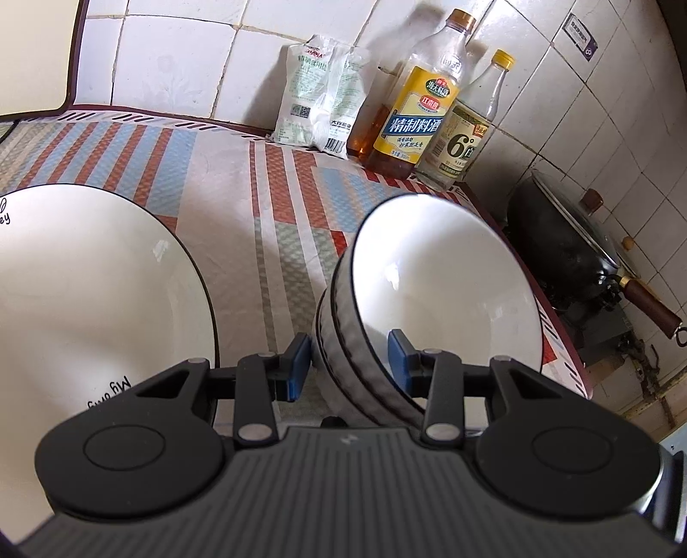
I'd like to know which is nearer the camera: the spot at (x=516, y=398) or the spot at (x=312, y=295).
the spot at (x=516, y=398)

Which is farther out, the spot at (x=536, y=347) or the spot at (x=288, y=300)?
the spot at (x=288, y=300)

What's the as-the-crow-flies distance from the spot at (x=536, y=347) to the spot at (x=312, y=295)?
around 159 millimeters

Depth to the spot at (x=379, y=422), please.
around 116 millimeters

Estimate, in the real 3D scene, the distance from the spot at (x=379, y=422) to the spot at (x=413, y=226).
around 103 millimeters

